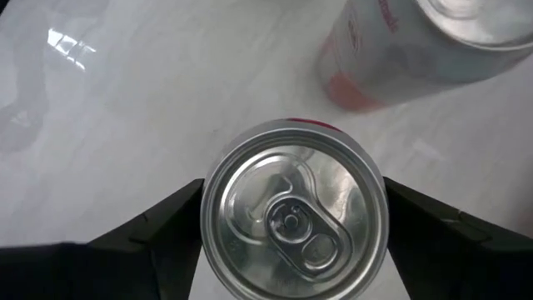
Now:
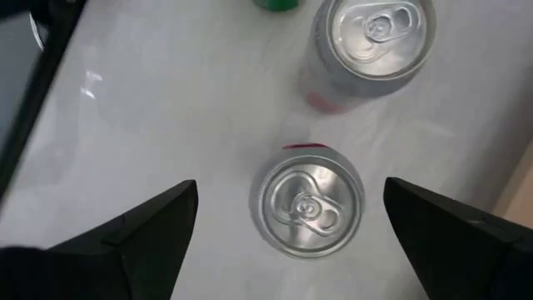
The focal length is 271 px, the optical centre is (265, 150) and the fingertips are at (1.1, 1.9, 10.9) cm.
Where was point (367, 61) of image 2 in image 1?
[461, 15]
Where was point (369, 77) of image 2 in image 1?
[460, 42]
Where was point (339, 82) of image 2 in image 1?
[404, 47]
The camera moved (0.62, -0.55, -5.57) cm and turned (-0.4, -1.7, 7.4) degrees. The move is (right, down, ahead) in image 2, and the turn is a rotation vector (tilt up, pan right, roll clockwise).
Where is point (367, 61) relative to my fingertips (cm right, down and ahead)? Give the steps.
In image 1: (461, 15)
Lens distortion: small
With the camera's turn undone = (461, 15) rotated by (0.4, 1.7, -7.4) degrees = (454, -16)
Parallax in x = 454 − 367 = 87 px
Pixels from centre = 454 − 265 = 189 px
Depth = (focal length × move right − pixels from centre × move ahead) / parallax = (271 × 0.62 − 189 × (-5.57)) / 87 = (168.02 − (-1052.73)) / 87 = 1220.75 / 87 = 14.0 cm
Right of the camera = (x − centre x) × depth / focal length = (367 − 265) × 14.0 / 271 = 5.3 cm
Down from the camera = (y − centre y) × depth / focal length = (61 − 150) × 14.0 / 271 = -4.6 cm
Offset = (right, down, depth) − fingertips = (5.3, -4.6, 14.0) − (1.1, 1.9, 10.9) = (4.2, -6.5, 3.1) cm
Would the fingertips close on that exact spot? no
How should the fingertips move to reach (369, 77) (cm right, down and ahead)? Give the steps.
In image 1: (460, 42)
Lens distortion: small
With the camera's turn undone = (460, 42) rotated by (0.4, 1.7, -7.4) degrees = (457, 12)
Parallax in x = 457 − 369 = 88 px
Pixels from centre = 457 − 265 = 192 px
Depth = (focal length × move right − pixels from centre × move ahead) / parallax = (271 × 0.62 − 192 × (-5.57)) / 88 = (168.02 − (-1069.44)) / 88 = 1237.46 / 88 = 14.1 cm
Right of the camera = (x − centre x) × depth / focal length = (369 − 265) × 14.1 / 271 = 5.4 cm
Down from the camera = (y − centre y) × depth / focal length = (77 − 150) × 14.1 / 271 = -3.8 cm
Offset = (right, down, depth) − fingertips = (5.4, -3.8, 14.1) − (1.1, 1.9, 10.9) = (4.3, -5.7, 3.2) cm
Would the fingertips close on that exact spot? no
